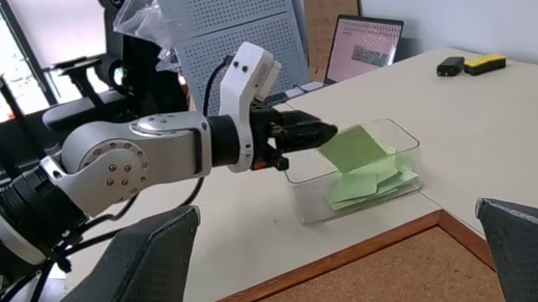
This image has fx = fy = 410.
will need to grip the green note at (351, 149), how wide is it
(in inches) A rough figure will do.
2 in
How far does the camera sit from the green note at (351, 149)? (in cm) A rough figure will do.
46 cm
